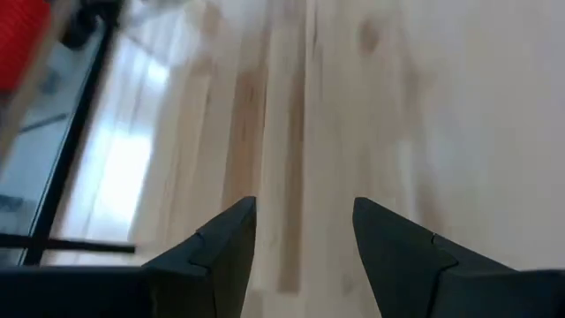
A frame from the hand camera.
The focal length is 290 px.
The range from the camera to pixel (138, 23) is 51.8 centimetres.
The straight-line distance between pixel (391, 266) and pixel (138, 23) is 60.2 centimetres.
Judging by eye, pixel (334, 50) is 28.6 centimetres from the camera.
The z-distance from the camera to pixel (388, 193) is 21.6 centimetres.
Taking depth into account, pixel (334, 50) and pixel (160, 93) are 25.7 centimetres apart.
Measured from the camera, pixel (391, 266) is 7.6 centimetres away.
When pixel (160, 93) and pixel (514, 52) are compared by camera distance, the farther is pixel (160, 93).
